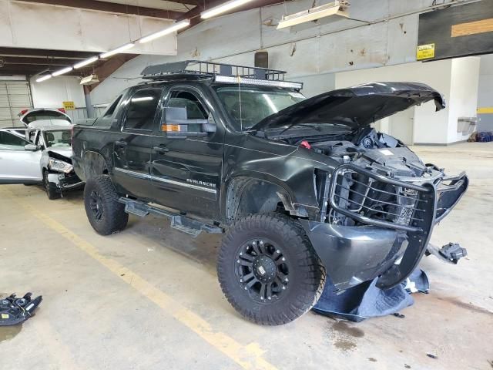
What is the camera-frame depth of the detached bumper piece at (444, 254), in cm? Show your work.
Edges: (428, 244), (466, 256)
Actual span across the line of sight ≈ 35.6 cm
Apparent span = √((466 − 428)² + (256 − 244)²) = 40 px
Focal length ≈ 370 px
Depth = focal length × actual span / apparent span = 370 × 35.6 / 40 = 329.3 cm
